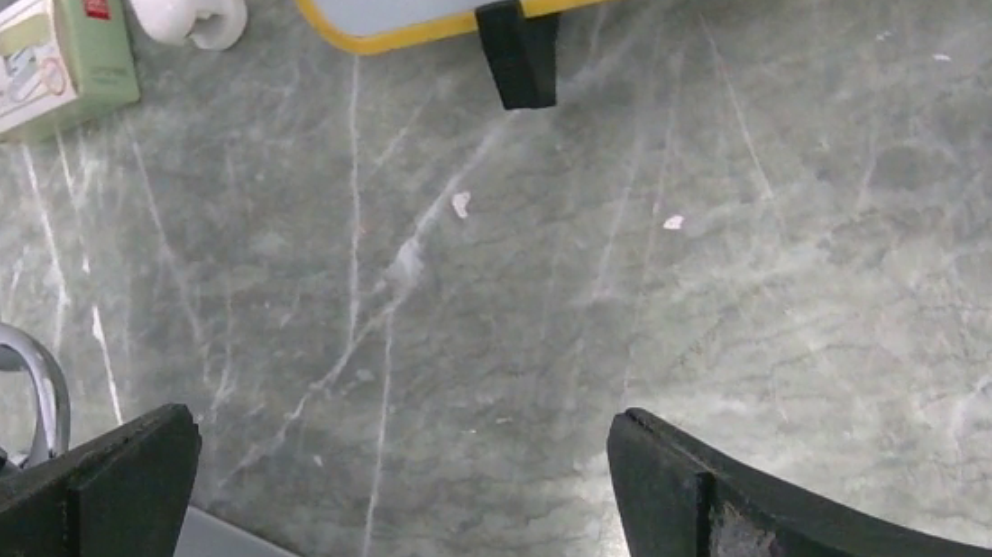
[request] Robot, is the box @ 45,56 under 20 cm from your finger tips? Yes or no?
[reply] No
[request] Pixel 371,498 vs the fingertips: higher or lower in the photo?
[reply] Lower
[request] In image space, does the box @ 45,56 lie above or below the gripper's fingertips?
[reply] Above
